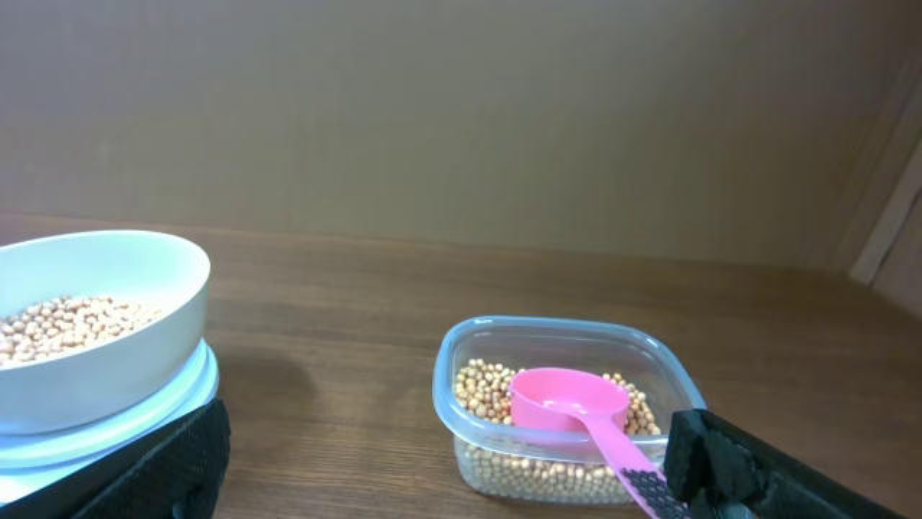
40 cm forward along the gripper axis — would that still leave it short of the bowl at column 146, row 267? True or false?
False.
does the gripper need to shift left to line up with the bowl at column 146, row 267
True or false?
True.
Is the scoop at column 565, row 398 to the gripper's left or to its right? Tell me briefly.
Right, no doubt.
Tell me whether the jaws would still fall short of the scoop at column 565, row 398 once pushed 8 cm along their axis. True or false?
True.
